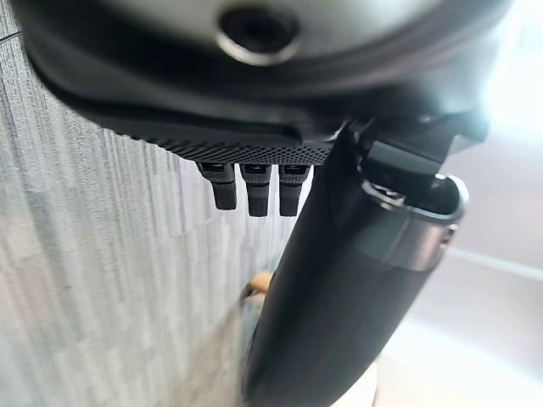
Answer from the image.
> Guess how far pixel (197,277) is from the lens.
1074 millimeters from the camera.
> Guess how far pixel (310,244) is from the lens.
64 millimeters from the camera.
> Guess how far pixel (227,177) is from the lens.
170 millimeters from the camera.
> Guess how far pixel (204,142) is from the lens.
73 millimeters from the camera.
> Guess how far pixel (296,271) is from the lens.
66 millimeters from the camera.
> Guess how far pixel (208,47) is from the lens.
46 millimeters from the camera.
